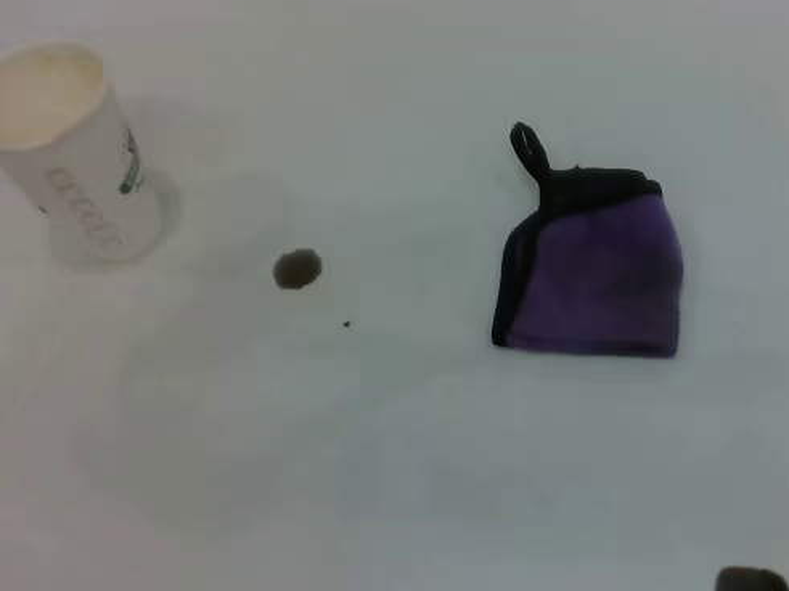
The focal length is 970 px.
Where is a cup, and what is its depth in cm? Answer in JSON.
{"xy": [69, 150], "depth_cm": 53.9}
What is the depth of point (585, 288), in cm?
56.7
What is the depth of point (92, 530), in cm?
53.4
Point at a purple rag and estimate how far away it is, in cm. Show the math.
Position in the image: (590, 272)
Edge pixels: (509, 235), (680, 252)
Size in pixels = sqrt((680 - 509)^2 + (252 - 235)^2) = 172 px
True size: about 10.2 cm
Depth = focal length * true size / size in pixels = 970 * 10.2 / 172 = 57.5 cm
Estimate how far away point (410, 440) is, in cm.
54.4
